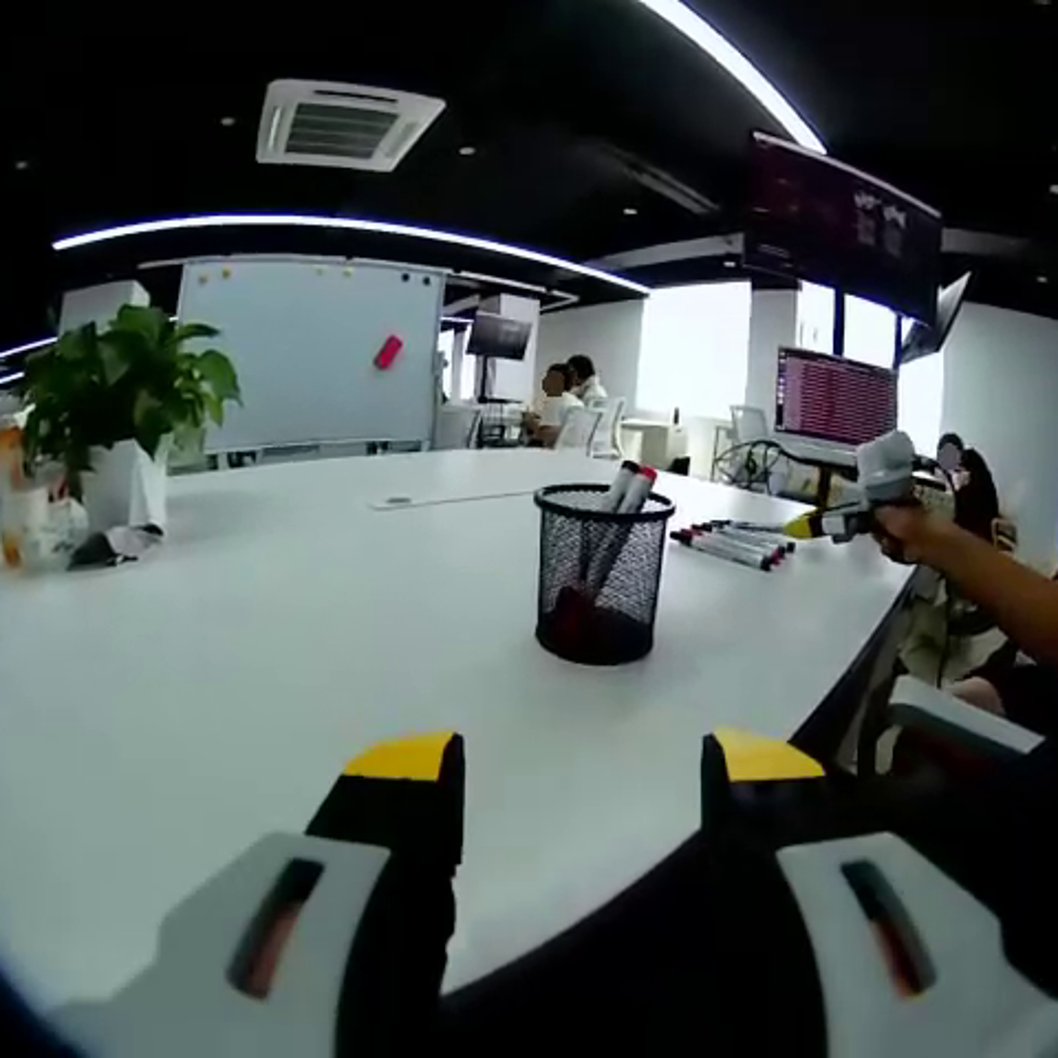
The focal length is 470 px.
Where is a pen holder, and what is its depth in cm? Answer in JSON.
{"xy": [600, 556], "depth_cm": 26.7}
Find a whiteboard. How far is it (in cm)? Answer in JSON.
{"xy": [307, 325], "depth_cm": 114.3}
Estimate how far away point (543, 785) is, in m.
0.186
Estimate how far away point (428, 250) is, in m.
4.659
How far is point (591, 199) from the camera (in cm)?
353.9
